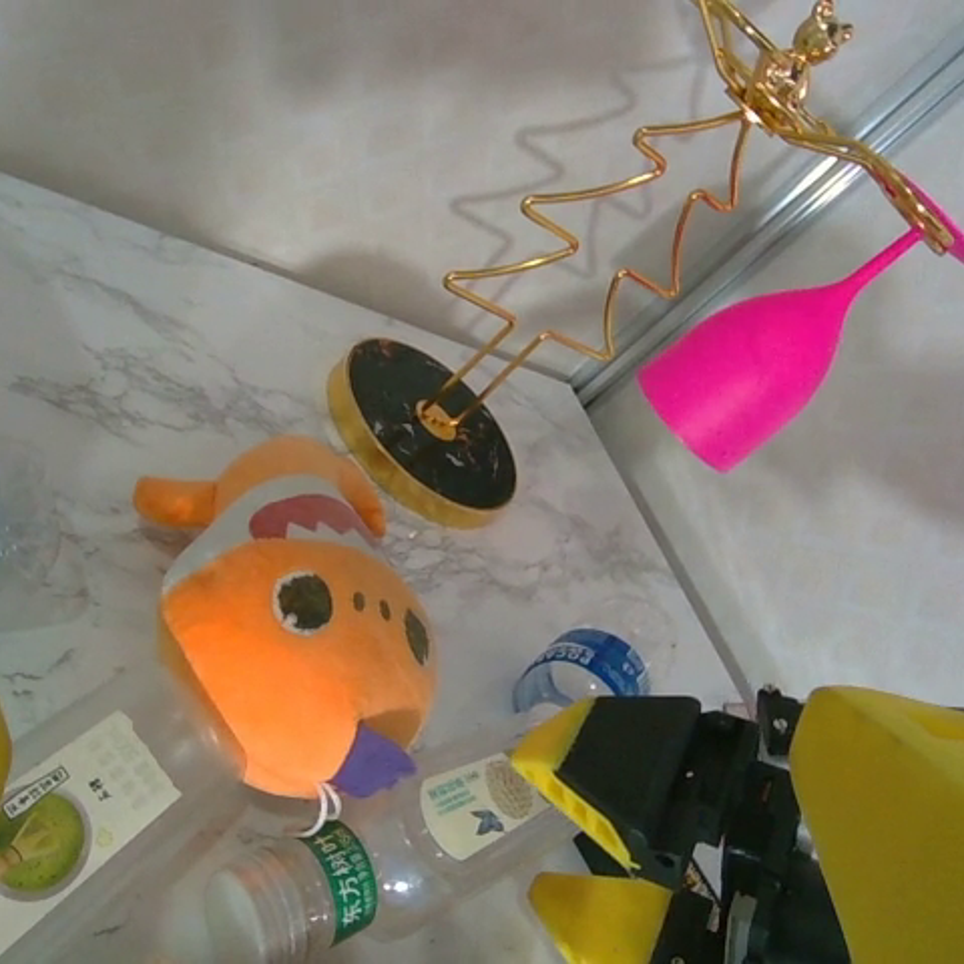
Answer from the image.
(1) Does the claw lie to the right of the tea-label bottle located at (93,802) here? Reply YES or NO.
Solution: YES
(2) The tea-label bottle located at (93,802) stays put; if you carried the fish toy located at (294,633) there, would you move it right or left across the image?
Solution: left
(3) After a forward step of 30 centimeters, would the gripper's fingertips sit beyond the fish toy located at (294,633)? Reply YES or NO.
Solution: YES
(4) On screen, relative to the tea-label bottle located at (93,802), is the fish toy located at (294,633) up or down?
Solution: up
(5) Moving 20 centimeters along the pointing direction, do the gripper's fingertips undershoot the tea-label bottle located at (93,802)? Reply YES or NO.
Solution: NO
